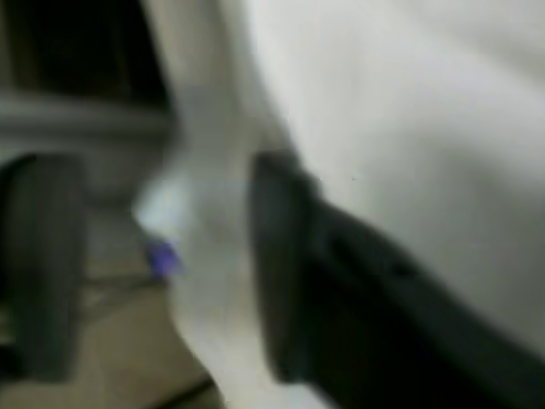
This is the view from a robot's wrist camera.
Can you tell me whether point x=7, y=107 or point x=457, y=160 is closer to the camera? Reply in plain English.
Between point x=7, y=107 and point x=457, y=160, the one closer to the camera is point x=457, y=160.
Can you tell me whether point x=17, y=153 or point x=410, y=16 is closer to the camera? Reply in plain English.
Between point x=17, y=153 and point x=410, y=16, the one closer to the camera is point x=410, y=16.
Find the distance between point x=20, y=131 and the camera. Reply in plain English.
From the lens, point x=20, y=131 is about 0.180 m away.
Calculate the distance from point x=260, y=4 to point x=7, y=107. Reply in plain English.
The distance from point x=260, y=4 to point x=7, y=107 is 0.094 m.
